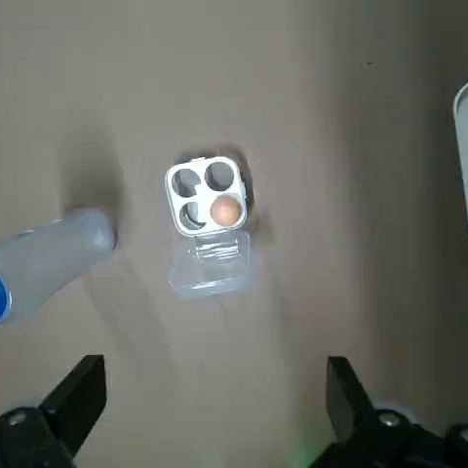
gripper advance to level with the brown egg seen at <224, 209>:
349 mm
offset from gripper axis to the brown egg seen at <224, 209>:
16 mm left, 47 mm up
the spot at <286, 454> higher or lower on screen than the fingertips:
lower
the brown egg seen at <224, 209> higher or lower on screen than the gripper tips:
higher
